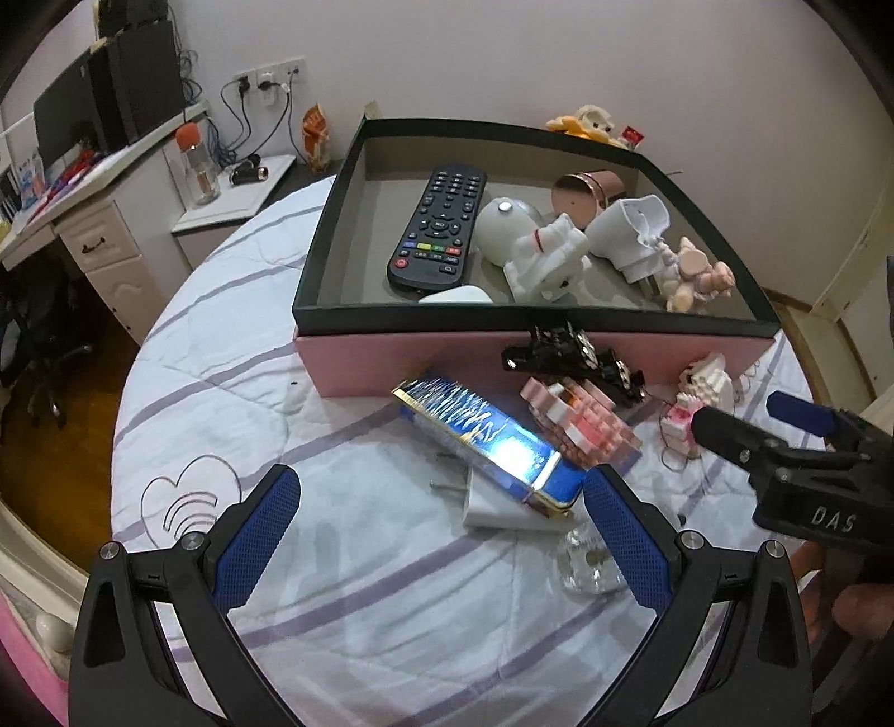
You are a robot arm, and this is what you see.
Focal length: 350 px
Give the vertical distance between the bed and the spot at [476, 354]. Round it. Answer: 3 cm
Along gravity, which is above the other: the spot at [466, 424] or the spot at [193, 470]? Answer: the spot at [466, 424]
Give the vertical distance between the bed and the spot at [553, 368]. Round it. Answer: 4 cm
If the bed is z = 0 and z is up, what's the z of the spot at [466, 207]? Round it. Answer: 2 cm
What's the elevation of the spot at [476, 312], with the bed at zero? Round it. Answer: 5 cm
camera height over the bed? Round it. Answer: 14 cm
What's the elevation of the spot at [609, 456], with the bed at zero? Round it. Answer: 4 cm
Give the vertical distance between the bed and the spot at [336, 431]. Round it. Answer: 0 cm
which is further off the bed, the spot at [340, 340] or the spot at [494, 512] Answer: the spot at [340, 340]
